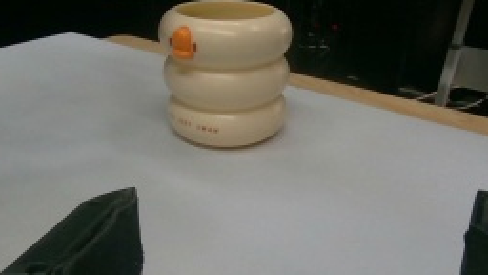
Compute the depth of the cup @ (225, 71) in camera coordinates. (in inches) Approximately 11.9 inches.
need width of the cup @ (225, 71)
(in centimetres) Approximately 9.7 centimetres.
